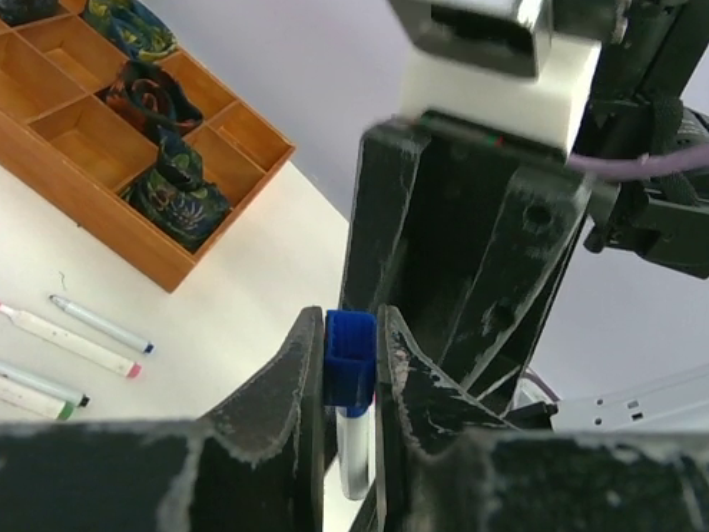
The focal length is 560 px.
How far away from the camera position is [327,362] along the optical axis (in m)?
0.121

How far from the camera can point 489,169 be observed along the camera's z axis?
0.173 meters

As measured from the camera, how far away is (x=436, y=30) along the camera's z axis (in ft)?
0.502

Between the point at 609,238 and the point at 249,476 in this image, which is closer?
the point at 249,476

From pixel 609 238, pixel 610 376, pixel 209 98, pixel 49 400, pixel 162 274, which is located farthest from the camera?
pixel 610 376

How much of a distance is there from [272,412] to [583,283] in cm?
73.7

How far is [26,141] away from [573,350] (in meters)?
0.706

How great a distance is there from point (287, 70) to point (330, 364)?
0.713 meters

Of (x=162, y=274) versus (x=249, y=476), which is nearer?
(x=249, y=476)

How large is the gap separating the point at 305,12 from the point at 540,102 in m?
0.637

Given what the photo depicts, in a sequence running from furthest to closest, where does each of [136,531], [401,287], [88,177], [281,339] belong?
1. [281,339]
2. [88,177]
3. [401,287]
4. [136,531]

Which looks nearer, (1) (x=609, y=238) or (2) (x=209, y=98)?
(1) (x=609, y=238)

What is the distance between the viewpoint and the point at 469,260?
0.190m

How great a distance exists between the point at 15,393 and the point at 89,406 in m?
0.049

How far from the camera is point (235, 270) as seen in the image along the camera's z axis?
0.562 m

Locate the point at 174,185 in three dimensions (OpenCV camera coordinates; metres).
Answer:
(-0.155, -0.069, 0.479)

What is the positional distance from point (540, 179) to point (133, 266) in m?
0.407

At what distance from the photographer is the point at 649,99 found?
22.5cm

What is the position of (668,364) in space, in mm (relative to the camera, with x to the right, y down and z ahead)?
(423, 133, 749)

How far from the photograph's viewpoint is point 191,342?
0.479 m

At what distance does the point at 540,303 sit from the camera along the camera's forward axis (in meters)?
0.183

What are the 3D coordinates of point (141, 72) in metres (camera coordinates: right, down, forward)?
(-0.209, -0.189, 0.540)

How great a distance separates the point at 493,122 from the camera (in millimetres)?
177
